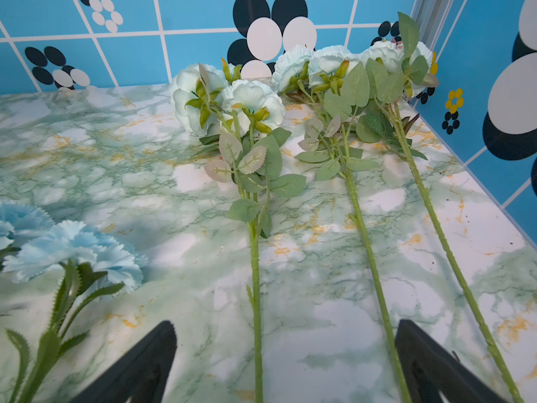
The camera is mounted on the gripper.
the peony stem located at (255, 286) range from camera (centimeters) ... 17
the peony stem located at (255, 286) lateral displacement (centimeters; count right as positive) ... -2
